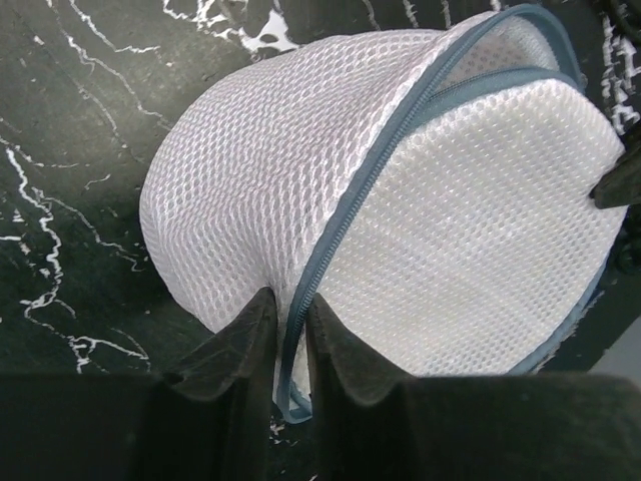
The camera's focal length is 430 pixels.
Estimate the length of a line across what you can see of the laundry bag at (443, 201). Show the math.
Actual span: about 18.8 cm
Endpoints: (155, 263), (612, 165)
Apparent span = sqrt((612 - 155)^2 + (263 - 165)^2) = 467 px
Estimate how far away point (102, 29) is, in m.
0.207
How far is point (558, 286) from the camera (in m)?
0.194
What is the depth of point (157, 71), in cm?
21.9
